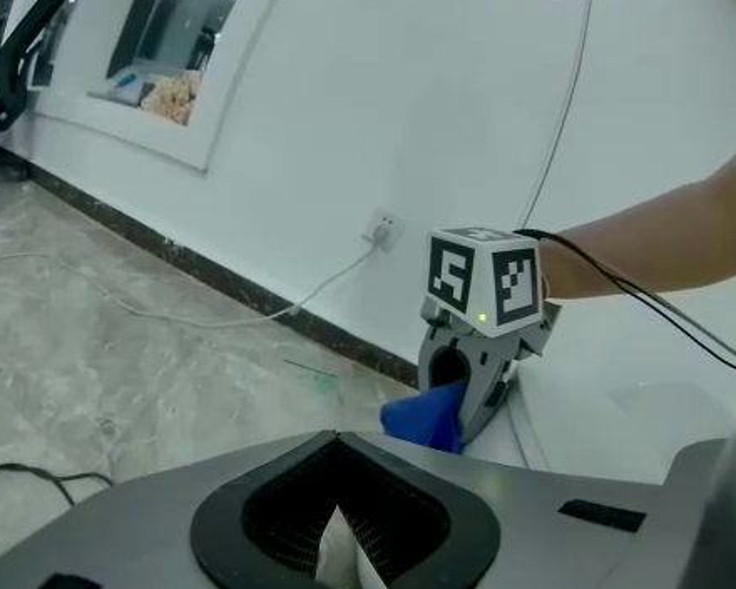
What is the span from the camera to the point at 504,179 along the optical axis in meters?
0.596

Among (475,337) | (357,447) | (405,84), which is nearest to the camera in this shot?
(357,447)

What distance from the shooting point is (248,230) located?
64.8 cm

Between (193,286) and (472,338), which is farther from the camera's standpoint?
(193,286)

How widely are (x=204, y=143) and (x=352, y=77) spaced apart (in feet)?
1.361

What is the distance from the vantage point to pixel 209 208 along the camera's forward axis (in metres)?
0.620

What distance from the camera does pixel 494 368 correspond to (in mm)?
192

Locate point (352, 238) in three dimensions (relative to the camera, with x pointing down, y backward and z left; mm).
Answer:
(-149, -661, 40)

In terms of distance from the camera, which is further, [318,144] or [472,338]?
[318,144]

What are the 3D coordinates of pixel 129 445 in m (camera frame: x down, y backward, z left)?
(0.259, -0.271, 0.398)

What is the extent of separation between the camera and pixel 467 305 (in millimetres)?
175

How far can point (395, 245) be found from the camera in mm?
667

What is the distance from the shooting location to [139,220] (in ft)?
2.024

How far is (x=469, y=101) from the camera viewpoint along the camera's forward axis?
524 mm

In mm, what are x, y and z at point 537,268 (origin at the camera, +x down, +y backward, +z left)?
(-20, -174, -126)

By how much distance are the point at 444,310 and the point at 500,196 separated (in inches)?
21.75

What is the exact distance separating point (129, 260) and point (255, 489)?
0.901 m

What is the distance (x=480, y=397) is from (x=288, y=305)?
0.622 m

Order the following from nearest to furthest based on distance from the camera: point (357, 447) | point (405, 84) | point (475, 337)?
point (357, 447) → point (475, 337) → point (405, 84)

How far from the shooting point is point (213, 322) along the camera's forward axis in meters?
0.606

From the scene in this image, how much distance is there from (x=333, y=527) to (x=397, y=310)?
1.834 ft

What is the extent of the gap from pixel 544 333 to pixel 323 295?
1.951 feet

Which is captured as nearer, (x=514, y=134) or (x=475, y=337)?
(x=475, y=337)
